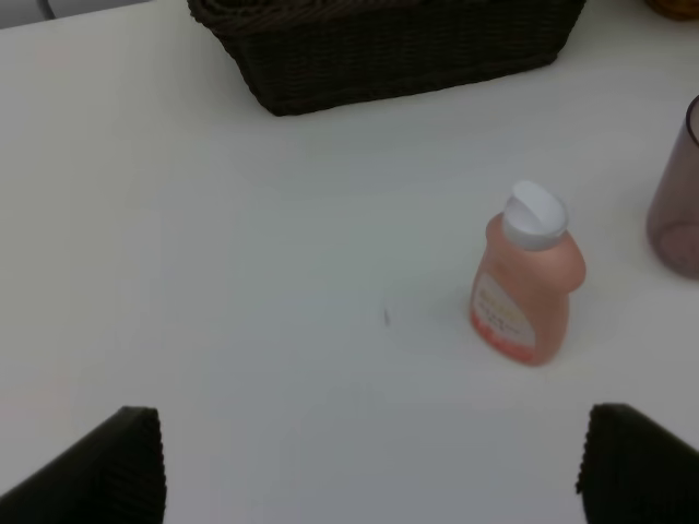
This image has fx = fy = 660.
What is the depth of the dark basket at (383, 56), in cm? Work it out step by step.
True size ≈ 24.4 cm
Edges: (232, 57), (556, 57)
Size in pixels = 556 - 232 = 324 px
Distance from the camera = focal length · true size / size in pixels = 660 · 24.4 / 324 = 49.7 cm
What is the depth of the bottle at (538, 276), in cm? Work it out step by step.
True size ≈ 4.7 cm
Edges: (483, 257), (575, 289)
Size in pixels = √((575 - 483)² + (289 - 257)²) = 97 px
Distance from the camera = focal length · true size / size in pixels = 660 · 4.7 / 97 = 32.0 cm
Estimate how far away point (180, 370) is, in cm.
37.7
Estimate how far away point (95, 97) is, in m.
0.51
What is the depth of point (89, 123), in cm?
49.6
